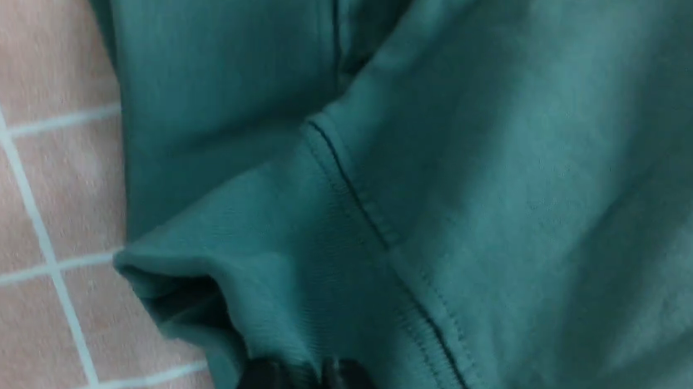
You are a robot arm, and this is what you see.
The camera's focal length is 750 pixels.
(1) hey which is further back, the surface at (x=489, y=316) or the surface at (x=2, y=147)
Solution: surface at (x=2, y=147)
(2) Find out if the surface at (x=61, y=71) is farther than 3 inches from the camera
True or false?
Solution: true
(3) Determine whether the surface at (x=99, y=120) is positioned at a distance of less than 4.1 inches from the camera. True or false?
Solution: false
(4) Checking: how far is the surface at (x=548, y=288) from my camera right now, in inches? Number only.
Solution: 6.7
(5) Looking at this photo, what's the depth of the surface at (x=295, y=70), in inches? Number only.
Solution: 7.0
